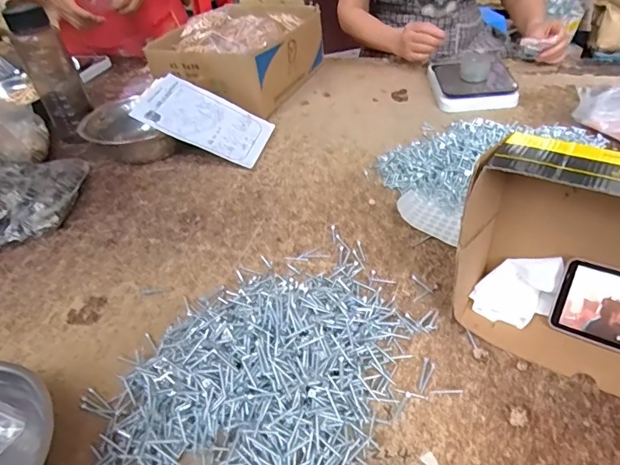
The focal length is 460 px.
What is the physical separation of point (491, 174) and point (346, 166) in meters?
0.359

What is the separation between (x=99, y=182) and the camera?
2.640ft

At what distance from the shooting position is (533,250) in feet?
1.590

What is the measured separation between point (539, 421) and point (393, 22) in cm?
106.6

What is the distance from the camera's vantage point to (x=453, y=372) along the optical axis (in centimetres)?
44.6

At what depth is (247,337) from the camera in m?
0.441

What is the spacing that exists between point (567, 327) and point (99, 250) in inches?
23.55

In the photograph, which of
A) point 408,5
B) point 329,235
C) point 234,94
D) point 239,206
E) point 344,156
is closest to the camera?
point 329,235

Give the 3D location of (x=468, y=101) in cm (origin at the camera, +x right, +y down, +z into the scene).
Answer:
(30.5, -25.2, 86.9)

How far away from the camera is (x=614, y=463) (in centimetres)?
36.1

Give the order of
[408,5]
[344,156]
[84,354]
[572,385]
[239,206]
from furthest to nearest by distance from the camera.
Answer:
[408,5] → [344,156] → [239,206] → [84,354] → [572,385]

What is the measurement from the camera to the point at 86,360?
506mm

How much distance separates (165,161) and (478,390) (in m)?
0.655

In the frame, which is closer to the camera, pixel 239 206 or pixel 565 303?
pixel 565 303

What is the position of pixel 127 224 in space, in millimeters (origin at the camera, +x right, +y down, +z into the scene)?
(-270, -11, 698)

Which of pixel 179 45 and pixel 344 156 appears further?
pixel 179 45

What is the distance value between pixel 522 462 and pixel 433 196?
1.264 feet

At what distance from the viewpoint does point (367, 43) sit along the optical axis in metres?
1.206

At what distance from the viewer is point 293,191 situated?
2.361 feet

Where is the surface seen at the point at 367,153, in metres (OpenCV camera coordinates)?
(0.100, -0.135, 0.786)

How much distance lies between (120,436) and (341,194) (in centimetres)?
42.9

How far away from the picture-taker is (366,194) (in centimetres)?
69.4

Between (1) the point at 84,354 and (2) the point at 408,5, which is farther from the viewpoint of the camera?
(2) the point at 408,5
